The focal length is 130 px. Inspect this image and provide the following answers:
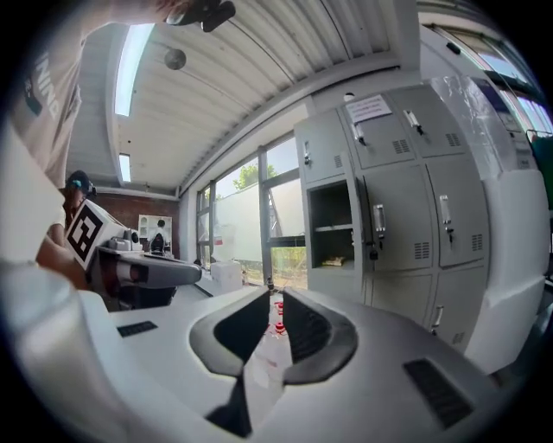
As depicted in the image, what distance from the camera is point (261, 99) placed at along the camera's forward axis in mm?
1398

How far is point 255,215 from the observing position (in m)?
2.013

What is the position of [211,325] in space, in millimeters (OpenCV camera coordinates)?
(-31, 48, 47)

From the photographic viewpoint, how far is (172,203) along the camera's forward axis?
3.560 meters

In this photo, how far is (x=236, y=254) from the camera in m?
2.266

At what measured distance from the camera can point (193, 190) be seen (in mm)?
3357

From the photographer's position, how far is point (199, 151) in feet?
7.380

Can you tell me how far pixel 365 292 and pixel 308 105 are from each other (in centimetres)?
177.7

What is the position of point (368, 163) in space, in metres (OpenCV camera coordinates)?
(0.410, -0.261, 0.496)

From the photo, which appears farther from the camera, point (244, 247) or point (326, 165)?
point (244, 247)

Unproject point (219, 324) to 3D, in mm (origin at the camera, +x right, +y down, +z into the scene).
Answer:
(-29, 51, 52)

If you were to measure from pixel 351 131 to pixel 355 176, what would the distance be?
25.4 cm

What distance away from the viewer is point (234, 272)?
1431 millimetres

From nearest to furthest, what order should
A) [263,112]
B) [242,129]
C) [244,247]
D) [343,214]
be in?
[343,214], [263,112], [242,129], [244,247]

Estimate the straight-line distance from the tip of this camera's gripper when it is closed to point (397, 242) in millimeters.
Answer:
578

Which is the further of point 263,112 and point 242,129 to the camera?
point 242,129

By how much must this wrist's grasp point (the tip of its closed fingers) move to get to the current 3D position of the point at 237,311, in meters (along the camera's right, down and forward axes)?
(-0.018, 0.001, -0.039)

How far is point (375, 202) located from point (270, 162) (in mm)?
1757

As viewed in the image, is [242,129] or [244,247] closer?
[242,129]

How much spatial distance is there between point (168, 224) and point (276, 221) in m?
3.720

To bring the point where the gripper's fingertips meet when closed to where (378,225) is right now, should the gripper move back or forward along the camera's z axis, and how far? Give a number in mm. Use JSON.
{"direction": "forward", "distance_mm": 358}

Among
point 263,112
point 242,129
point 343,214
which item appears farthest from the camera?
point 242,129

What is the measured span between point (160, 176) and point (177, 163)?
2.975 ft

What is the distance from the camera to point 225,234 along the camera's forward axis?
4.915 feet

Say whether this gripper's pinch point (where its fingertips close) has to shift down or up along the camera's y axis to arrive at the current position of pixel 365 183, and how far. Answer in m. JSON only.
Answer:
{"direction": "up", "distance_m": 0.220}

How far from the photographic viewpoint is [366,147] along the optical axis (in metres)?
0.497

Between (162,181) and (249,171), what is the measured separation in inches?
118.33
